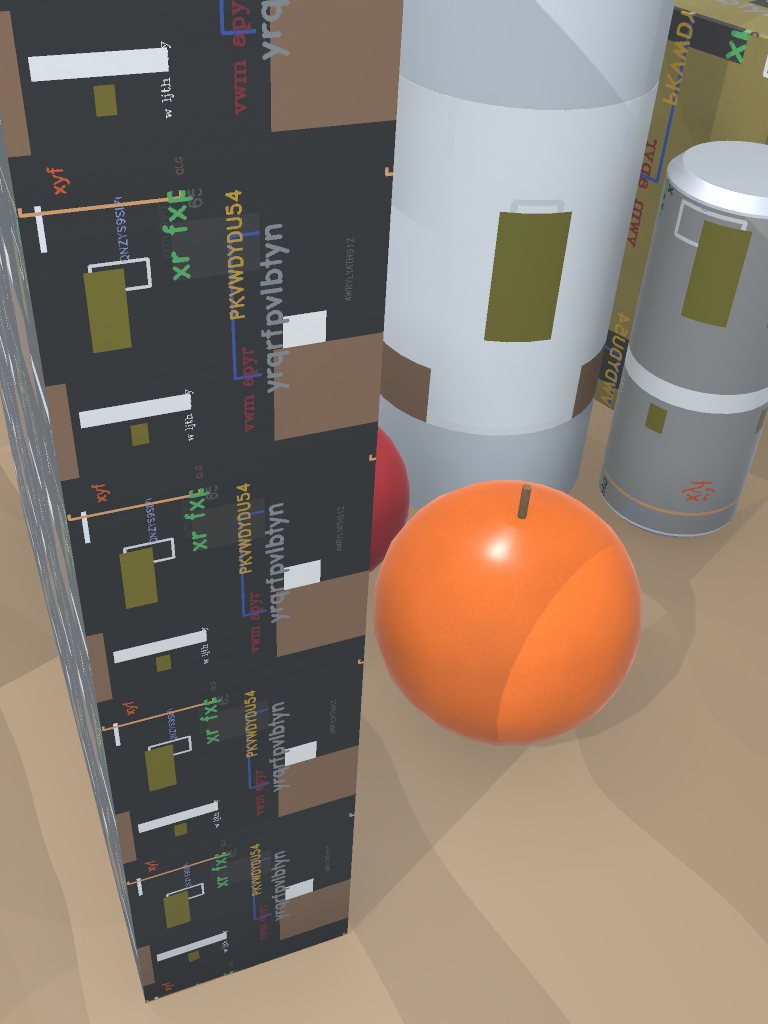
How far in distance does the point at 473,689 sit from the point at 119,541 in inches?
5.61

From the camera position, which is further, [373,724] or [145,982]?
[373,724]

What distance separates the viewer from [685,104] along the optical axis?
1.313ft

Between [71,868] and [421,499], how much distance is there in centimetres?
18.5

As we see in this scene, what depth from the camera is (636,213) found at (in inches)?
17.13

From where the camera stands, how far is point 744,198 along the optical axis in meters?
0.338

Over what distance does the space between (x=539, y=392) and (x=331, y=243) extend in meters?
0.233

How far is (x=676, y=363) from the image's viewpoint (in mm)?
375

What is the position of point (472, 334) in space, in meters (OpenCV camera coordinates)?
(0.029, -0.059, 0.373)

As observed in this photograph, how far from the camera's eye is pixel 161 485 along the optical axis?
0.179 m

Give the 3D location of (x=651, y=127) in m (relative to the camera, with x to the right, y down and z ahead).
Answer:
(0.098, -0.141, 0.415)

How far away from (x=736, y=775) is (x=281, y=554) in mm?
199

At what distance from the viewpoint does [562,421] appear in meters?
0.405

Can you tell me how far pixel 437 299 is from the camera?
0.370m

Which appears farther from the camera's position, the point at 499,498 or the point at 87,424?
the point at 499,498

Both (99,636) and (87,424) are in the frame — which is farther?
(99,636)

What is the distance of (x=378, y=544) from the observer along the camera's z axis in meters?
0.366
